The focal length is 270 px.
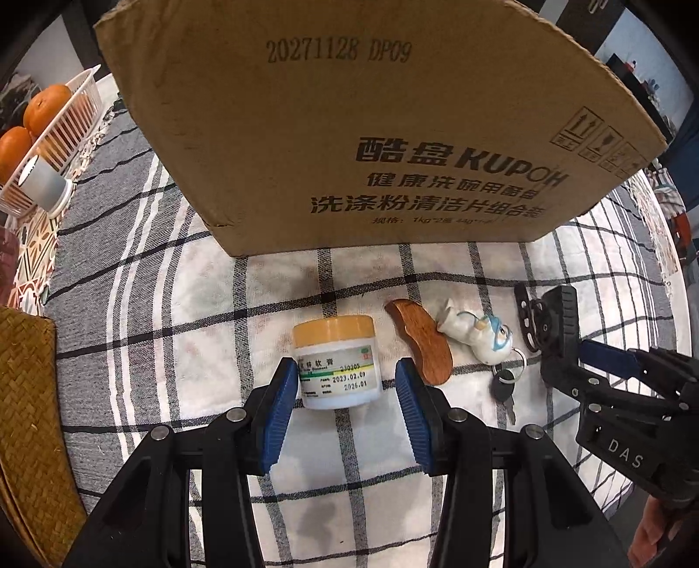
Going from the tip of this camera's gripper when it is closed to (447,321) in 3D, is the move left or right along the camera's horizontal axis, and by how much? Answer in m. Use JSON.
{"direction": "right", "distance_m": 0.054}

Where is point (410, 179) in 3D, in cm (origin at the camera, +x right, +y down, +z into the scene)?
(2.5, -4.6, 9.5)

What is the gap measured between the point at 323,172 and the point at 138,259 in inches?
6.09

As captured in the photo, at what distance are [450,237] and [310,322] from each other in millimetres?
104

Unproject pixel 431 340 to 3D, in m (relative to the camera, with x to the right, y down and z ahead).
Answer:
(0.047, 0.024, 0.143)

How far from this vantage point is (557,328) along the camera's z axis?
0.142 m

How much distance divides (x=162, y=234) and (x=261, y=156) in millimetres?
131

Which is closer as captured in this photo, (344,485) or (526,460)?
(526,460)

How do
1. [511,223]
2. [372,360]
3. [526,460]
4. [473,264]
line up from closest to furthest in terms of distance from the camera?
[526,460] → [372,360] → [511,223] → [473,264]

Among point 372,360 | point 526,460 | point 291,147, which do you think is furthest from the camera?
point 372,360

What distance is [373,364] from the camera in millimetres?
116

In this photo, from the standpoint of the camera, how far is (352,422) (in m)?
0.139

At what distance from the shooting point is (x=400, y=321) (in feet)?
0.478

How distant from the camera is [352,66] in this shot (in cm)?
4.5

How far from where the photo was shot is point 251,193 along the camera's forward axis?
0.093 metres

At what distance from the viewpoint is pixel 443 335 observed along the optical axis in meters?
0.145

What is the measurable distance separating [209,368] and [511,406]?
19.6cm

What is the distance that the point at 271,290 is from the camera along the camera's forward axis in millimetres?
153

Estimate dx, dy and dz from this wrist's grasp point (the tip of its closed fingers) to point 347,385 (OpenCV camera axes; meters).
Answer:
(0.001, 0.002, -0.023)

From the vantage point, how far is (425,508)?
0.416 feet

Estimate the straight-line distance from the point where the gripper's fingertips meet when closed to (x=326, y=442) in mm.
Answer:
48

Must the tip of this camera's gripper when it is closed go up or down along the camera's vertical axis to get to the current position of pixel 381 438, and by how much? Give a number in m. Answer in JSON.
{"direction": "down", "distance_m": 0.046}

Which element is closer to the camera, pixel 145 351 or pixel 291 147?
pixel 291 147

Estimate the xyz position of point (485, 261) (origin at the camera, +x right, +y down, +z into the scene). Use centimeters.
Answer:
(9.8, -2.5, 17.1)

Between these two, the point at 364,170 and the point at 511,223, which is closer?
the point at 364,170

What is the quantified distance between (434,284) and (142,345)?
0.636 feet

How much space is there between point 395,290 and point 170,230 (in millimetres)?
159
